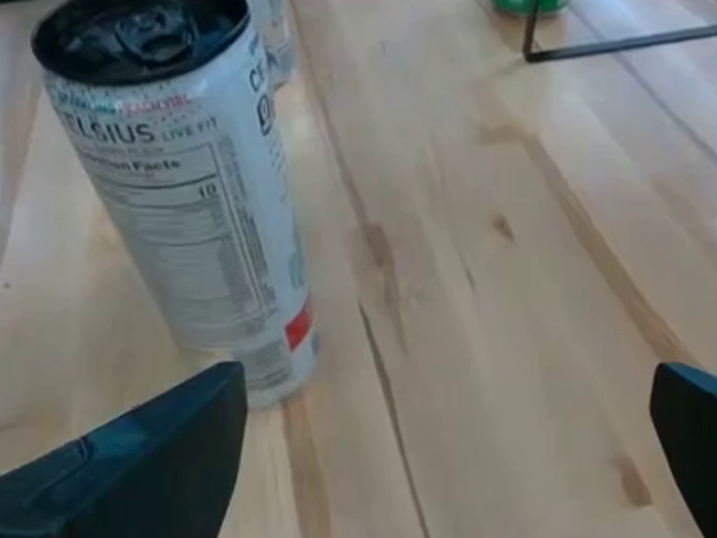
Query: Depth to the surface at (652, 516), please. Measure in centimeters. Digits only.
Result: 21.6
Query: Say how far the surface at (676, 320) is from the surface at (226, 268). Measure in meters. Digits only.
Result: 0.205
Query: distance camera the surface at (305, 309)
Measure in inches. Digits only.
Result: 9.4
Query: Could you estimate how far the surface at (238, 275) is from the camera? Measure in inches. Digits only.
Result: 7.8
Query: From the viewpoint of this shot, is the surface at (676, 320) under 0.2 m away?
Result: No
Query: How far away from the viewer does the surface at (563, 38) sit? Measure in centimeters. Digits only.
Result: 44.3
